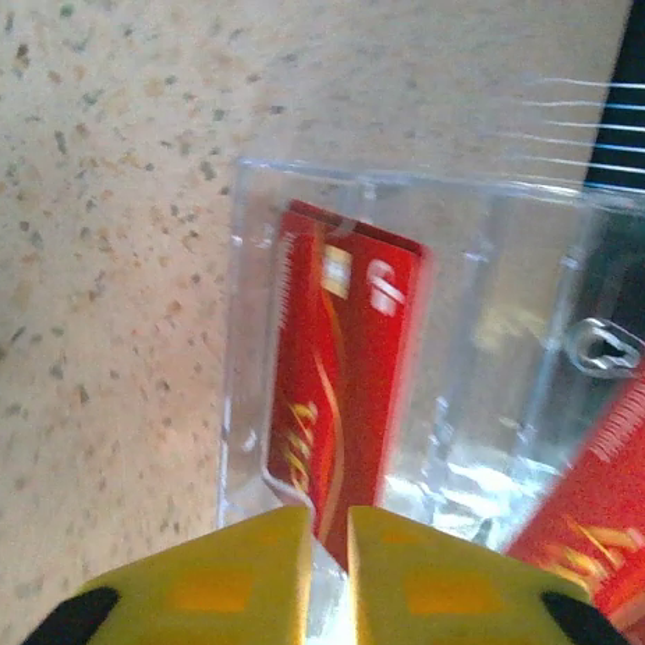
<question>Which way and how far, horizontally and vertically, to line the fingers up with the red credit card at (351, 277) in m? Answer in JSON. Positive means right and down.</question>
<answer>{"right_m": 0.005, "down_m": -0.028}</answer>
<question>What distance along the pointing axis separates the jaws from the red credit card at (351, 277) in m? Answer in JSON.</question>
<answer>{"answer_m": 0.048}</answer>
